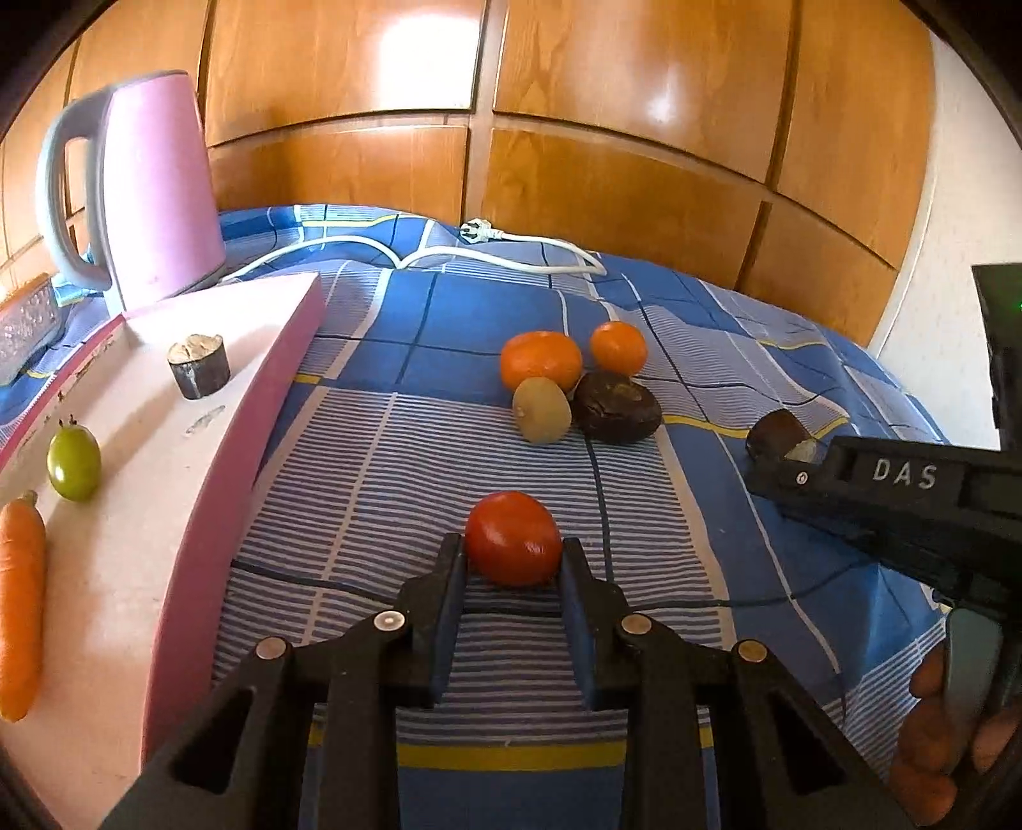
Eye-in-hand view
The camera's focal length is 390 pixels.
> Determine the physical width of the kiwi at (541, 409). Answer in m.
0.025 m
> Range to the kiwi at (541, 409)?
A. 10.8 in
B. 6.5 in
B. 6.5 in
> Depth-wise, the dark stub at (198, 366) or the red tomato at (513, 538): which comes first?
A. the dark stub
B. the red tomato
B. the red tomato
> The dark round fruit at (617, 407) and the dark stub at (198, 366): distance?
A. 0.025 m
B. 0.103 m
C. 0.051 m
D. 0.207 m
D. 0.207 m
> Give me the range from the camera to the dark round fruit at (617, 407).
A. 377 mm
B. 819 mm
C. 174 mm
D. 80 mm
C. 174 mm
